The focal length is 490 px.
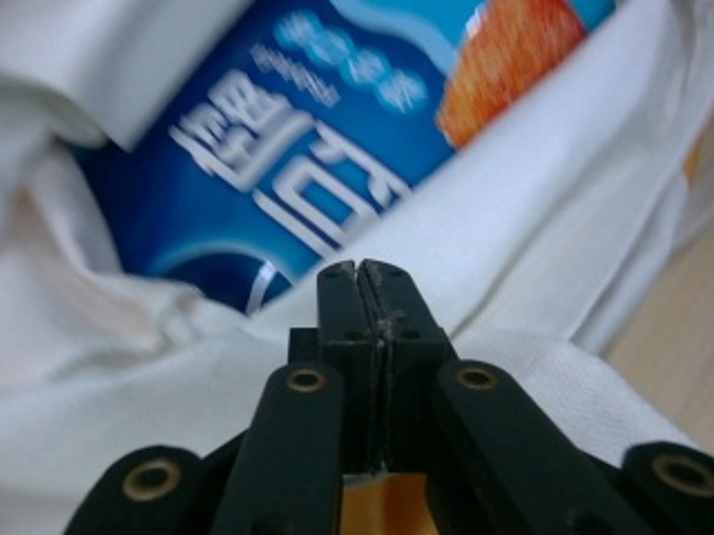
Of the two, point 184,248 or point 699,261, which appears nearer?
point 184,248

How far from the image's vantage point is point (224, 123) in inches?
6.25

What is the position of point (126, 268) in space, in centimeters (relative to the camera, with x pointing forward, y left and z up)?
(15.1, 7.5, 0.0)

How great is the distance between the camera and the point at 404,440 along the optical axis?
0.078 metres

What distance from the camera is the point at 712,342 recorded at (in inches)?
8.70

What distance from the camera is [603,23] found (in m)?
0.187

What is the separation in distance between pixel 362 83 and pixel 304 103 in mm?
21

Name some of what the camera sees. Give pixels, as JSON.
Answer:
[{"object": "bag cloth", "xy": [543, 212]}]

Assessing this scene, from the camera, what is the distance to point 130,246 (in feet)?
0.502

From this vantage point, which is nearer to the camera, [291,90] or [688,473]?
[688,473]

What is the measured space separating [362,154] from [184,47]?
0.070 metres

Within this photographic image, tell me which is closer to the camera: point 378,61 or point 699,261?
point 378,61

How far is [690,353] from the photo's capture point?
0.713 feet

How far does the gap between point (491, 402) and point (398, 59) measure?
0.134 m

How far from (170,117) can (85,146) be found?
0.099 feet

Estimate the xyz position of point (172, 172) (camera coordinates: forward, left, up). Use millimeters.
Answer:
(156, 61, 31)

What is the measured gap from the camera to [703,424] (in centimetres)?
20.3

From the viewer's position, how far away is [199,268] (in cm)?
14.7
